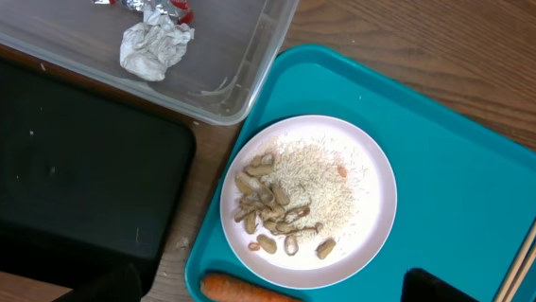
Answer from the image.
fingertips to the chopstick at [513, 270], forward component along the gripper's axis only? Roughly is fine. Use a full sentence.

Only counting the approach direction, the chopstick at [513, 270] is forward of the fingertip plane by 0.22 metres.

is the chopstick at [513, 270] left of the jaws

No.

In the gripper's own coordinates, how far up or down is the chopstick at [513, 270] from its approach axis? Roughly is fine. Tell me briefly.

It's 0.20 metres down.

